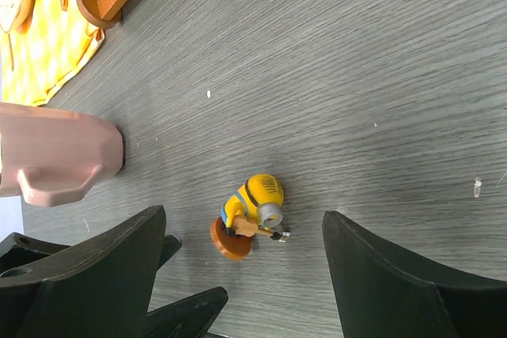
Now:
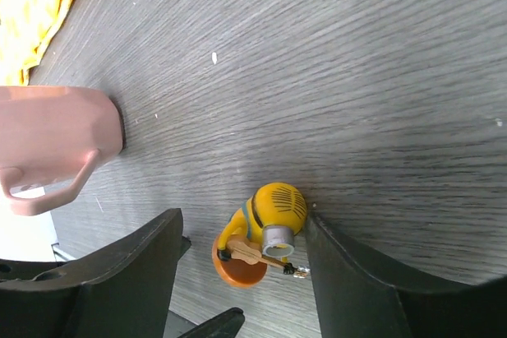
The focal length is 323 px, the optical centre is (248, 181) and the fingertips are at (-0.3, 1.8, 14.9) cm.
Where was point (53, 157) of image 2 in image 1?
[66, 165]
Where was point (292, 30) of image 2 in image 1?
[263, 75]
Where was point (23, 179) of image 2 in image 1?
[40, 180]
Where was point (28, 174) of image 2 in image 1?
[44, 177]
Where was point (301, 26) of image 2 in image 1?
[268, 73]
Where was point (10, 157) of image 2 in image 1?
[33, 160]
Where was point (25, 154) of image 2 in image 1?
[44, 159]
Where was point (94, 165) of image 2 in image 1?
[96, 179]
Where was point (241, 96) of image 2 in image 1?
[226, 119]
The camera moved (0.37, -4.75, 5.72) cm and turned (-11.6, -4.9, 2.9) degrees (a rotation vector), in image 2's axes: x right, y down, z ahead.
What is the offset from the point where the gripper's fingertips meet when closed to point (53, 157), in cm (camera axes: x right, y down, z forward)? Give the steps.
Match in image 1: (66, 165)
Lens distortion: small
Corrected for the turn = (66, 165) rotated by (11.6, 4.9, -2.9) degrees = (94, 109)
Disparity in y = 109 - 157 = -48 px
Pixels from centre = 109 - 181 = -72 px
Depth = (focal length * move down - pixels from centre * move ahead) / disparity = (323 * (-4.75) - (-72) * 5.72) / (-48) = (-1534.25 - (-411.84)) / (-48) = -1122.41 / (-48) = 23.4 cm
Right of the camera = (x - centre x) * depth / focal length = (53 - 248) * 23.4 / 323 = -14.1 cm
Down from the camera = (y - centre y) * depth / focal length = (157 - 181) * 23.4 / 323 = -1.7 cm
Offset = (right, down, depth) - fingertips = (-14.1, -1.7, 23.4) - (-0.3, 1.8, 14.9) = (-13.8, -3.5, 8.5) cm
Between the fingers? no
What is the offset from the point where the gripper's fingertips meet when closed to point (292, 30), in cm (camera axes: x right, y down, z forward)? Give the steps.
Match in image 1: (263, 75)
Lens distortion: small
Corrected for the turn = (263, 75) rotated by (11.6, 4.9, -2.9) degrees = (286, -6)
Disparity in y = -6 - 30 = -36 px
Pixels from centre = -6 - 181 = -187 px
Depth = (focal length * move down - pixels from centre * move ahead) / disparity = (323 * (-4.75) - (-187) * 5.72) / (-36) = (-1534.25 - (-1069.64)) / (-36) = -464.61 / (-36) = 12.9 cm
Right of the camera = (x - centre x) * depth / focal length = (292 - 248) * 12.9 / 323 = 1.8 cm
Down from the camera = (y - centre y) * depth / focal length = (30 - 181) * 12.9 / 323 = -6.0 cm
Offset = (right, down, depth) - fingertips = (1.8, -6.0, 12.9) - (-0.3, 1.8, 14.9) = (2.1, -7.8, -2.0) cm
Between the fingers? no
